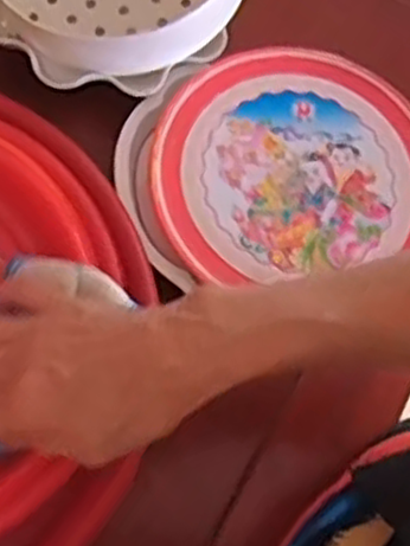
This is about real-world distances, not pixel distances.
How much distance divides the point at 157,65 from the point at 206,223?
0.100 meters

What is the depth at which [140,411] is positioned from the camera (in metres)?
0.379

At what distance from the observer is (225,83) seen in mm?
526

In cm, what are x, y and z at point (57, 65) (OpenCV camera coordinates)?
(-8.9, -12.6, 51.4)

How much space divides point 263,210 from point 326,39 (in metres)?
0.186

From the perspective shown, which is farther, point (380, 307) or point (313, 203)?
point (313, 203)

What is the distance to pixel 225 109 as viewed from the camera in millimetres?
521

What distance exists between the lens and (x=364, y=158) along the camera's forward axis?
524mm

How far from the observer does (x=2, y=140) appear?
48.7 centimetres

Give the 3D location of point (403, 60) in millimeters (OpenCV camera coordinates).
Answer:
(140, -151, 619)

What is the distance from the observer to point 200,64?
53.1 centimetres

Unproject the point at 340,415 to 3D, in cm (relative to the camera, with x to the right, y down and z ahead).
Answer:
(9.0, 9.5, 58.9)

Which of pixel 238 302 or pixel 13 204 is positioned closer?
pixel 238 302

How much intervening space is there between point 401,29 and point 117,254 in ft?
0.924

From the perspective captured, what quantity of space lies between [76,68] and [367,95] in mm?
180

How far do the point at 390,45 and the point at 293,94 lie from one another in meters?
0.126

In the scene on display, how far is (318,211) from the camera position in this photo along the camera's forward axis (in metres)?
0.510

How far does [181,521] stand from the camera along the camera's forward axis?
970 millimetres

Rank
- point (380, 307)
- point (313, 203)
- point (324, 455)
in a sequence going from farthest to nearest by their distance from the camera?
1. point (324, 455)
2. point (313, 203)
3. point (380, 307)

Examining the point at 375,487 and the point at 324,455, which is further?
the point at 324,455

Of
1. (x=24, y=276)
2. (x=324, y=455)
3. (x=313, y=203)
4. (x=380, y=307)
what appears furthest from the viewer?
(x=324, y=455)

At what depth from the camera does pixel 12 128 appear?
49.3 cm

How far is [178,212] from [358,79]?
5.80 inches
